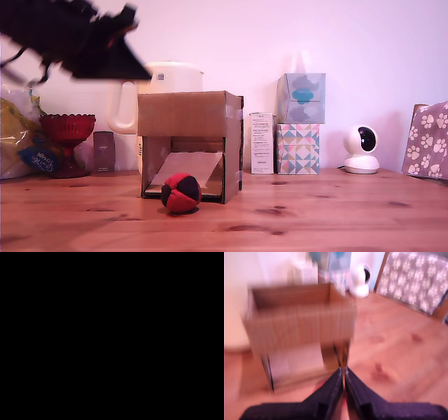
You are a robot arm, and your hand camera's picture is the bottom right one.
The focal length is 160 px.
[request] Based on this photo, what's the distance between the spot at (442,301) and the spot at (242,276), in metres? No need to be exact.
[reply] roughly 0.60m
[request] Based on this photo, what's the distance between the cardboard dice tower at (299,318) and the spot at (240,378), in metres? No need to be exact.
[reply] roughly 0.23m
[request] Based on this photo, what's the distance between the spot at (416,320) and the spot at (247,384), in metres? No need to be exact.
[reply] roughly 0.54m
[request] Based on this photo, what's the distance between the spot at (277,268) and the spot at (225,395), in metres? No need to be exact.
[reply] roughly 0.38m
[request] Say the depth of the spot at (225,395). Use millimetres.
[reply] roughly 298mm
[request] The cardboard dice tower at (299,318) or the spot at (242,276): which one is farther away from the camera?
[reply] the spot at (242,276)
